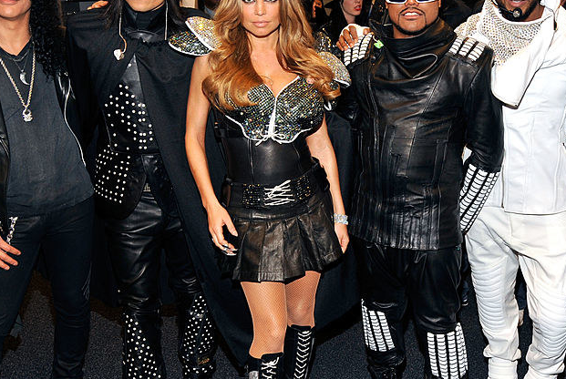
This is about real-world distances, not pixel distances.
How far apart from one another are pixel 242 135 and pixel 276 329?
645 mm

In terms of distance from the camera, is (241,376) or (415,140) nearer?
(415,140)

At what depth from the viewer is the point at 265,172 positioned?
2134mm

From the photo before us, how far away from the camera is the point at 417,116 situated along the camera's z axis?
2.15 metres

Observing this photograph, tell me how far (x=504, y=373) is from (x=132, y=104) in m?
1.78

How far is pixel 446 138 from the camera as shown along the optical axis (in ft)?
7.15

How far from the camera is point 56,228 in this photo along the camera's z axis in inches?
91.9

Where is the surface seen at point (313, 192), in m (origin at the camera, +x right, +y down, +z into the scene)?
(0.11, 0.01, 2.23)

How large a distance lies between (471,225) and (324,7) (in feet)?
15.9

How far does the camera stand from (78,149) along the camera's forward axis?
7.68 feet

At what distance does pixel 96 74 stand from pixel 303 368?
1.24 m

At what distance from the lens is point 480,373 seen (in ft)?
9.76

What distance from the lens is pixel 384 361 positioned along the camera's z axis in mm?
2552

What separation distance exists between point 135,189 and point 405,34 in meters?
1.05

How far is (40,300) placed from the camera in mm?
4014

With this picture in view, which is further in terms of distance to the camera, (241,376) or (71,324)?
(241,376)

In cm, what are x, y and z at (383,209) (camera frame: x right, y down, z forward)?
(34, 7, 225)

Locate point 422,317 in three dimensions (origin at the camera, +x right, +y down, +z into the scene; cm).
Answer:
(49, 45, 232)

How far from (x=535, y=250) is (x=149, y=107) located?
1.45m

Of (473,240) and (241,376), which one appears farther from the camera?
(241,376)

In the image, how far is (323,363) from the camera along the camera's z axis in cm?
317
